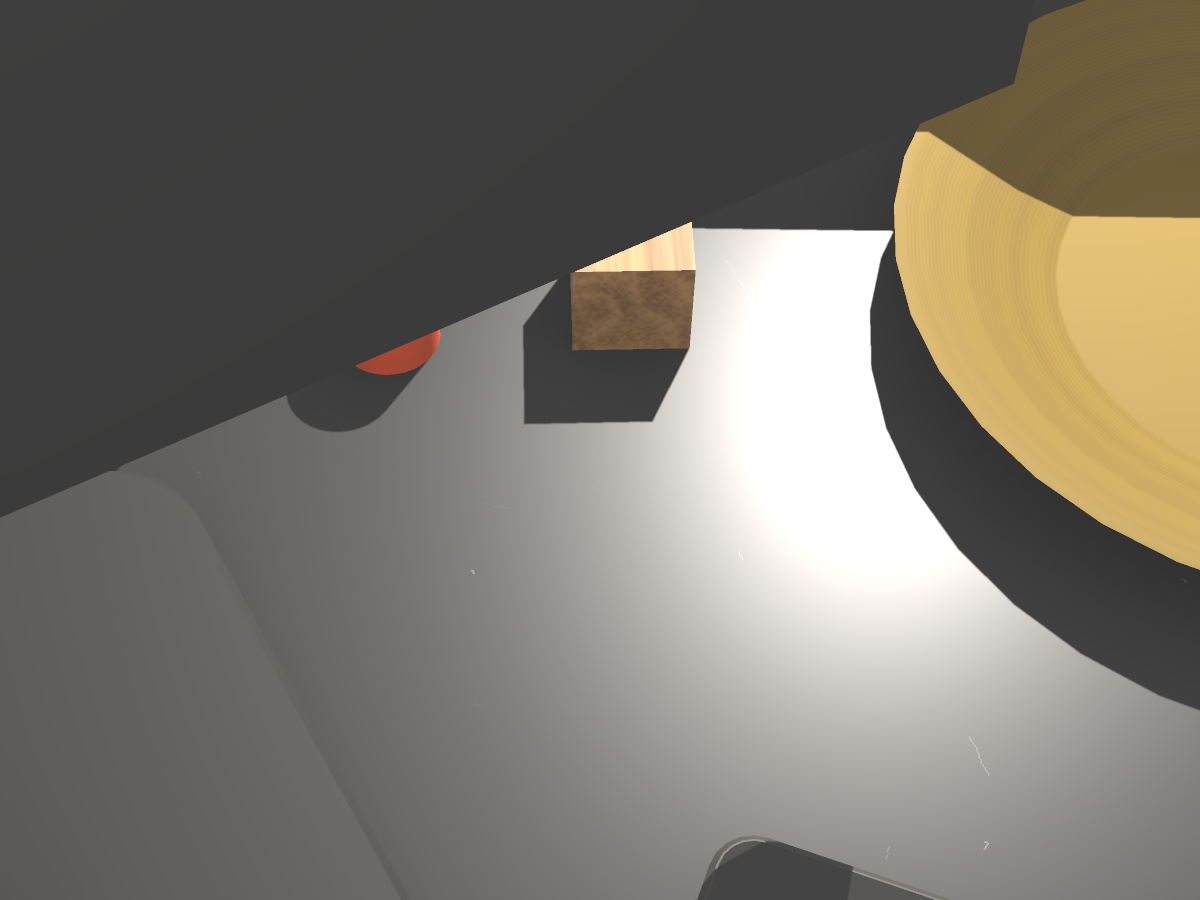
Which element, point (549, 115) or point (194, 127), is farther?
point (549, 115)

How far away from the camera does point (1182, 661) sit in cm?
44.6

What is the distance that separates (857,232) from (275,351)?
0.238 meters

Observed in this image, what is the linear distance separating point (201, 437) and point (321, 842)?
122 millimetres

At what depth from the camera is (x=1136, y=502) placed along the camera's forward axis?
0.451 meters

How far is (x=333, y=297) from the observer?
0.326 metres

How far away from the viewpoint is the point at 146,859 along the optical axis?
403mm

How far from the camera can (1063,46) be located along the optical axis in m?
0.542

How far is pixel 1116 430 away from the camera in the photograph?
47.7 centimetres

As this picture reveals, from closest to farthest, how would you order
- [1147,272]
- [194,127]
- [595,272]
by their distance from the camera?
[194,127] < [595,272] < [1147,272]

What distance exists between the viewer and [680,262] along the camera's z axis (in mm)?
477

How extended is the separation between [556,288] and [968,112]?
0.407 feet

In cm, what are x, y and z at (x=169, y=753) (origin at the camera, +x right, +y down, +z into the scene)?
(-9.4, 6.6, 41.8)

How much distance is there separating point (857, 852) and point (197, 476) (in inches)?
7.28

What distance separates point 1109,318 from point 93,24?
31.8 centimetres

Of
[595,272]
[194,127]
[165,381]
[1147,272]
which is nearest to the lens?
[194,127]

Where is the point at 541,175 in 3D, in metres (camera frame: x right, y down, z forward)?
(-0.010, -0.048, 0.332)

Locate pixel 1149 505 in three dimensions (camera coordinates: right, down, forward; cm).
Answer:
(13.0, 1.3, 45.2)

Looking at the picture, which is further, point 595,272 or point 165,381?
point 595,272

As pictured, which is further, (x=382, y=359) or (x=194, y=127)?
(x=382, y=359)

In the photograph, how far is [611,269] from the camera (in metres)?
0.475

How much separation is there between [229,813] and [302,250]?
0.149 meters

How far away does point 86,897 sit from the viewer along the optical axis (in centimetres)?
39.8
